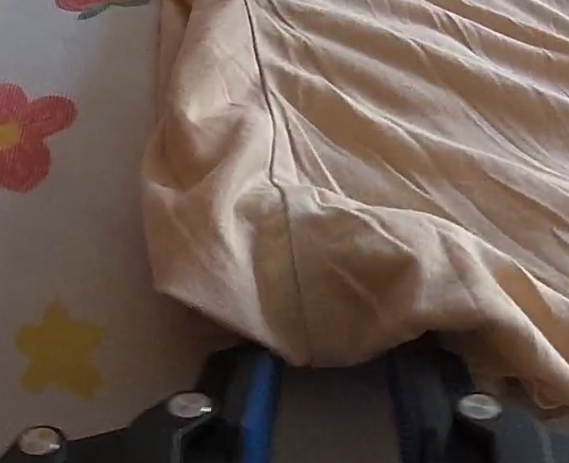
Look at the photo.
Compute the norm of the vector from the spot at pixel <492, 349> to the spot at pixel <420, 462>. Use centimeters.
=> They're about 4.0 centimeters apart.
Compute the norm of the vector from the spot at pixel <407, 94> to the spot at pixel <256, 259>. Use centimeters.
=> They're about 11.0 centimeters apart.
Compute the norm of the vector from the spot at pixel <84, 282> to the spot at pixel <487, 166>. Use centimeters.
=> They're about 13.6 centimeters apart.
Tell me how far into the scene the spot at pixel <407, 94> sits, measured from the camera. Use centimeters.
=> That's 18.2 centimeters.
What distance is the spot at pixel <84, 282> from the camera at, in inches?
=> The camera is 5.1 inches from the spot at pixel <84, 282>.
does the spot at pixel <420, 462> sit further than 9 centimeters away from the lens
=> no
